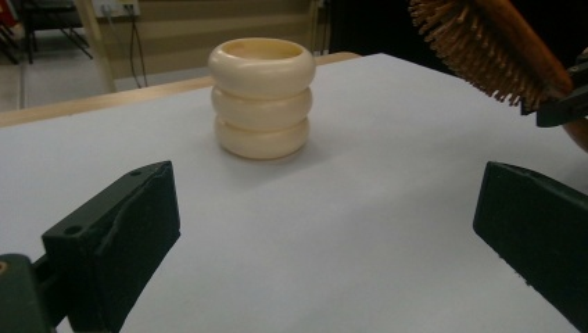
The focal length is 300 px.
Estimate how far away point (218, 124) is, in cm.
31.0
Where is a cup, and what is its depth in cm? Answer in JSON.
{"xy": [261, 97], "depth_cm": 26.7}
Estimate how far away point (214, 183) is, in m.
0.28
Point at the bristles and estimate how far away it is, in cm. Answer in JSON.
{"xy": [479, 47], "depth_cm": 19.8}
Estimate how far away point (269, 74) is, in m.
0.26
